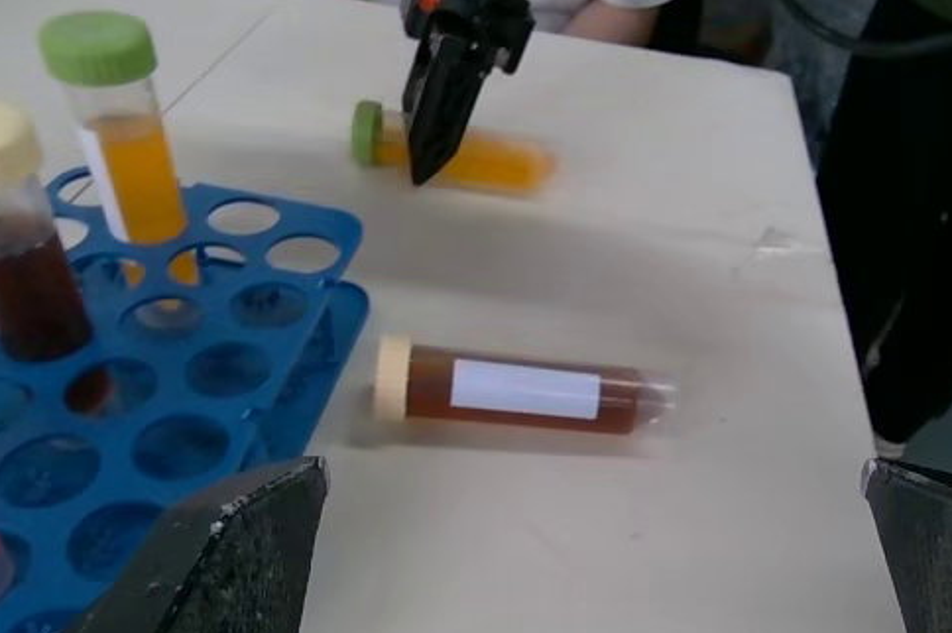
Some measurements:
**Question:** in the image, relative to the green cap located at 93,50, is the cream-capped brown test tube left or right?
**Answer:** right

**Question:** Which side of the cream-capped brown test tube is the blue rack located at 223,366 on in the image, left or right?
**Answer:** left

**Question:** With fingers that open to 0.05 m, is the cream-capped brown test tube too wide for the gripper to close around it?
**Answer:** Nope.

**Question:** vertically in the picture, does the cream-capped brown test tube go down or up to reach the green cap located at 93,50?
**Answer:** up

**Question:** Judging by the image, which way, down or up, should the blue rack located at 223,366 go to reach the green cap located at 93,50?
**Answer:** up

